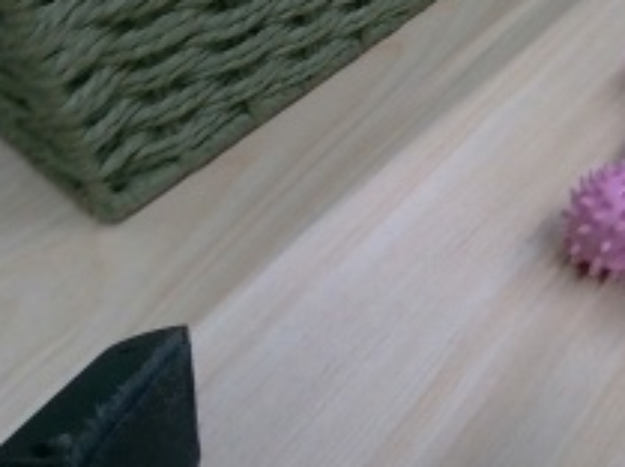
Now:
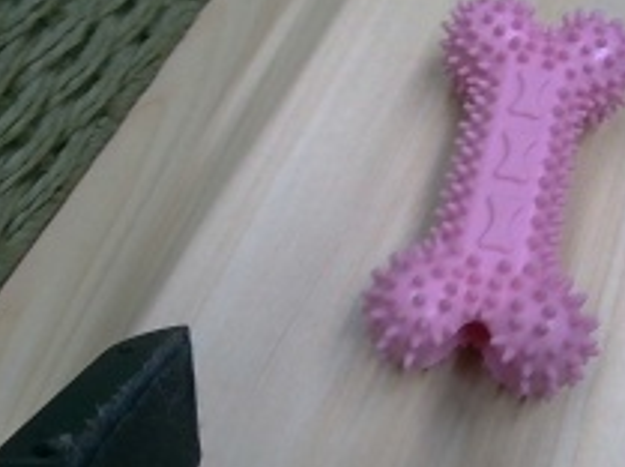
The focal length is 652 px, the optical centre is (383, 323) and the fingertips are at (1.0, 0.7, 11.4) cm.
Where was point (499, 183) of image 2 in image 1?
out of view
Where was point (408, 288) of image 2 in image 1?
[619, 184]
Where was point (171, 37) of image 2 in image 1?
[421, 2]
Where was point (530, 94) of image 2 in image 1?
out of view
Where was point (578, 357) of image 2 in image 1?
out of view
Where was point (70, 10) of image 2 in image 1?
out of view
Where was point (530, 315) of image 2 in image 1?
out of view
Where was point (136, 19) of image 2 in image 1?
out of view
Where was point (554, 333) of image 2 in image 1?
out of view
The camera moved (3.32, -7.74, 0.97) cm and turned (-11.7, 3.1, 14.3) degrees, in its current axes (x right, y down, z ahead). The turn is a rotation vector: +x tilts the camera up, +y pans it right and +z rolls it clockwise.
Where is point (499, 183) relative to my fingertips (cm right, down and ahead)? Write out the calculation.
Same point in image 1: out of view, so can't triangulate
Depth ≈ 16.6 cm
Right of the camera = (x - centre x) · depth / focal length = (499 - 383) · 16.6 / 652 = 3.0 cm
Down from the camera = (y - centre y) · depth / focal length = (183 - 323) · 16.6 / 652 = -3.6 cm
From the fingertips = (right, down, depth) - fingertips = (3.0, -3.6, 16.6) - (1.0, 0.7, 11.4) = (2.0, -4.3, 5.2) cm
Between the fingers? no
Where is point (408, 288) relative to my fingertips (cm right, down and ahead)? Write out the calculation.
Same point in image 1: (619, 184)
Lens distortion: small
With the camera's turn undone = (619, 184) rotated by (11.7, -3.1, -14.3) degrees = (536, -13)
Shift in y = -13 - 288 = -301 px
Pixels from centre = -13 - 323 = -336 px
Depth = (focal length · move down - pixels from centre · move ahead) / shift = (652 · (-7.74) - (-336) · 0.97) / (-301) = (-5046.48 - (-325.92)) / (-301) = -4720.56 / (-301) = 15.7 cm
Right of the camera = (x - centre x) · depth / focal length = (408 - 383) · 15.7 / 652 = 0.6 cm
Down from the camera = (y - centre y) · depth / focal length = (288 - 323) · 15.7 / 652 = -0.8 cm
From the fingertips = (right, down, depth) - fingertips = (0.6, -0.8, 15.7) - (1.0, 0.7, 11.4) = (-0.4, -1.5, 4.3) cm
Between the fingers? no
